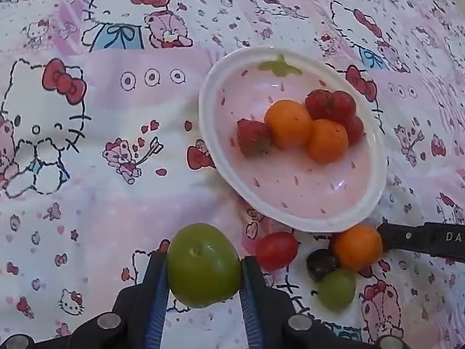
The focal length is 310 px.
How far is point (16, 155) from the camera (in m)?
0.214
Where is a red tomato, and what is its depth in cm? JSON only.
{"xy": [276, 249], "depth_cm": 22.5}
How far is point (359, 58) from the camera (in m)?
0.335
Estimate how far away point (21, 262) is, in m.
0.175
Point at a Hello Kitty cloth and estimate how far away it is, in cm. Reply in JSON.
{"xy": [49, 156], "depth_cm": 22.5}
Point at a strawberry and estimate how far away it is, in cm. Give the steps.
Pixel: (254, 140)
Opposite edges: (250, 120), (257, 154)
Size in the image = √((257 - 250)² + (154 - 120)²) = 35 px
Actual size ≈ 2.9 cm
Distance = focal length × actual size / size in the image = 310 × 2.9 / 35 = 25.7 cm
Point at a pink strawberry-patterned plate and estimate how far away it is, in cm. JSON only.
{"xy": [313, 197], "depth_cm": 26.9}
